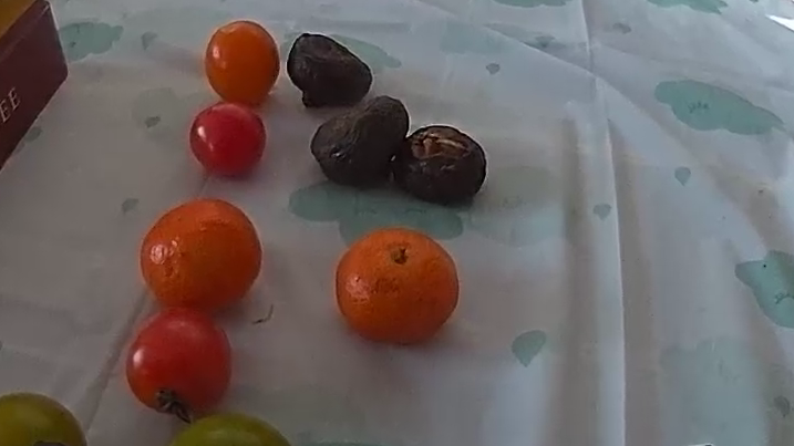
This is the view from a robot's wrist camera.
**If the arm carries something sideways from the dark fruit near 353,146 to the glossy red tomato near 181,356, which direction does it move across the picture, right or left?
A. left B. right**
A

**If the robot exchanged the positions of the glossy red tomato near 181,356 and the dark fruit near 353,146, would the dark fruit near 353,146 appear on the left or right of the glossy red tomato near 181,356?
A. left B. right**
A

